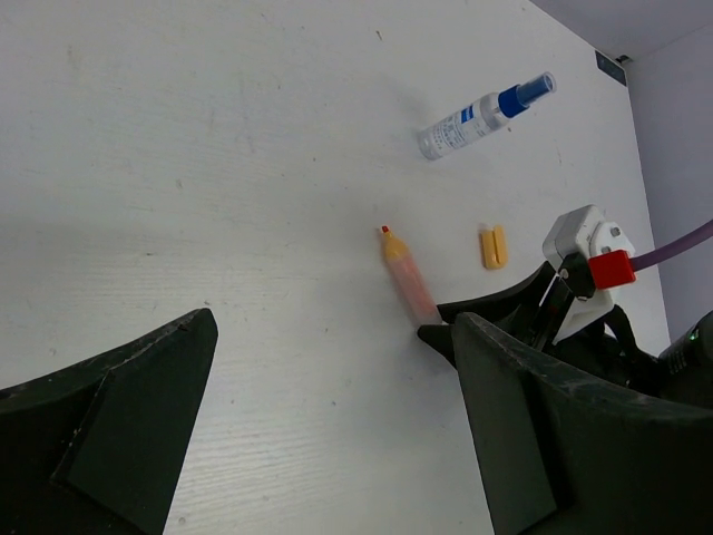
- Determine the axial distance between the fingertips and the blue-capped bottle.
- 25.5 cm forward.
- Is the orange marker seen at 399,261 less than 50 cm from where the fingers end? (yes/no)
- Yes.
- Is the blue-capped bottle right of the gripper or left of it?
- Right.
